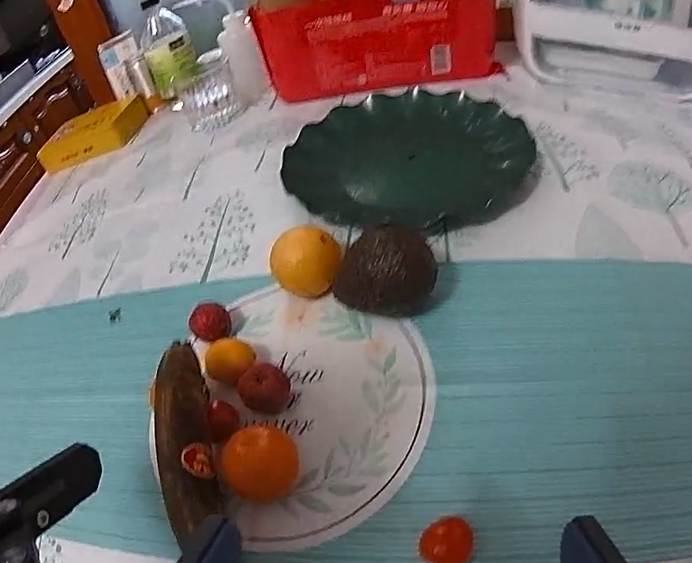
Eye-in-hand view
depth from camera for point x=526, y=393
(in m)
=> Its depth is about 0.280 m.
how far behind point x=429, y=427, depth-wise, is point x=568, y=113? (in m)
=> About 0.220 m.
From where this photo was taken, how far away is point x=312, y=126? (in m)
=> I'd say 0.511 m.
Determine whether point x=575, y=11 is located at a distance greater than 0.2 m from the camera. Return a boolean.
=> true
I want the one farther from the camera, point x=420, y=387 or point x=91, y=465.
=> It would be point x=420, y=387.
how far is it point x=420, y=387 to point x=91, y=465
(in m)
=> About 0.210 m apart.
